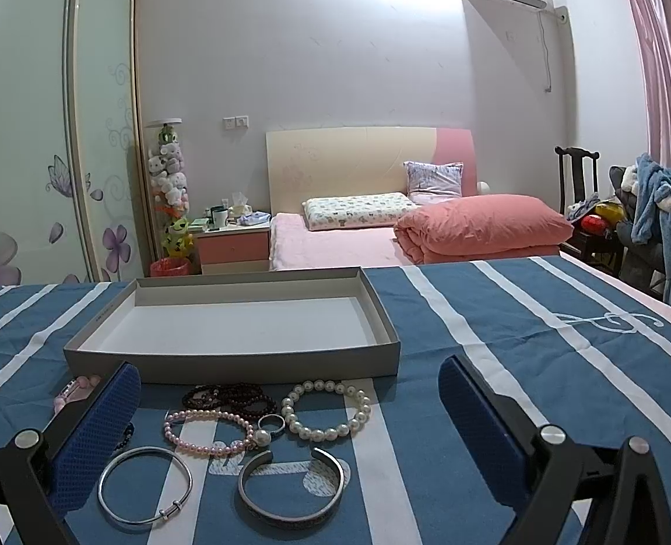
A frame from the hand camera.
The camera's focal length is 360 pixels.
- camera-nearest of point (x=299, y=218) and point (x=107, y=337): point (x=107, y=337)
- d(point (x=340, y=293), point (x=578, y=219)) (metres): 2.2
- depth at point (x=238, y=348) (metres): 0.4
